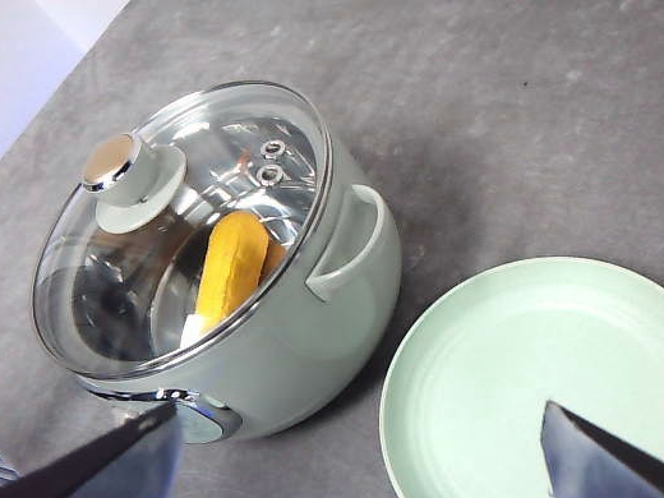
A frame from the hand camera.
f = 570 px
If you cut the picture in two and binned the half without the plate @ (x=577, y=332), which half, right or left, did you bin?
Left

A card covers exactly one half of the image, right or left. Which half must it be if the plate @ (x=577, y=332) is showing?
Left

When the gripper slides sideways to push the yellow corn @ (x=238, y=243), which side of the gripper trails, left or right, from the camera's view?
Right

